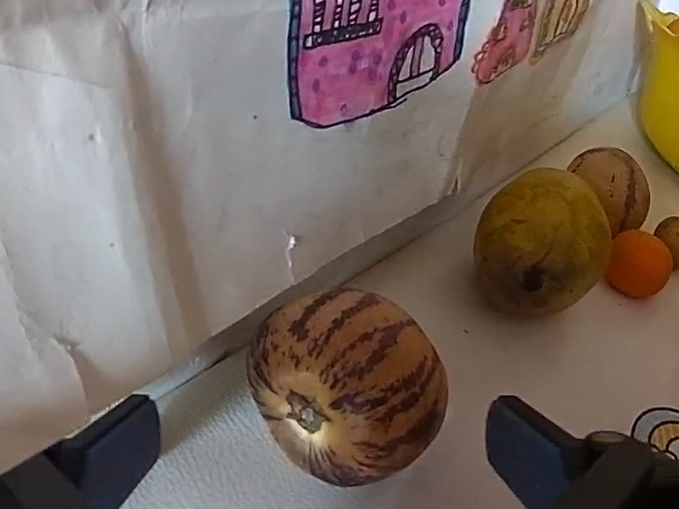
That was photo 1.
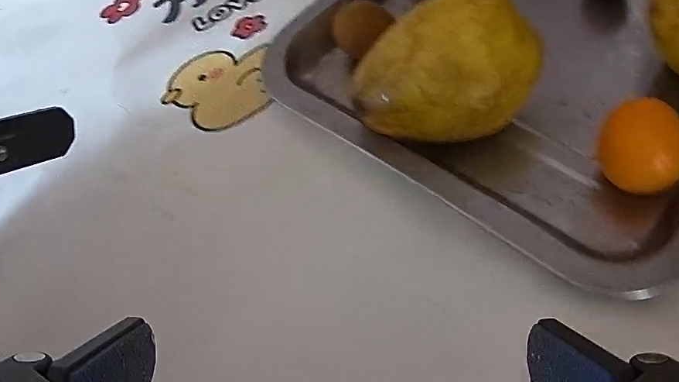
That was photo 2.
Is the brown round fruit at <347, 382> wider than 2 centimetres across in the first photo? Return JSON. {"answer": true}
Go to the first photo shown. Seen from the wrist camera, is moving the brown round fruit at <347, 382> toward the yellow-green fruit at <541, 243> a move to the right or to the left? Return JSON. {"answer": "right"}
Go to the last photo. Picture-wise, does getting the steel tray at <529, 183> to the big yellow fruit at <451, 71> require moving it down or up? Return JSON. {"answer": "up"}
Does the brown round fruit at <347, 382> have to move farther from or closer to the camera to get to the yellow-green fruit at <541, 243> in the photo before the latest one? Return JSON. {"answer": "farther"}
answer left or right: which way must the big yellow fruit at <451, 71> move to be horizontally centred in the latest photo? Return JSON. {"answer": "left"}
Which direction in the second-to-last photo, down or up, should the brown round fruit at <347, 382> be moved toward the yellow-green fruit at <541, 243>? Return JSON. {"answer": "up"}
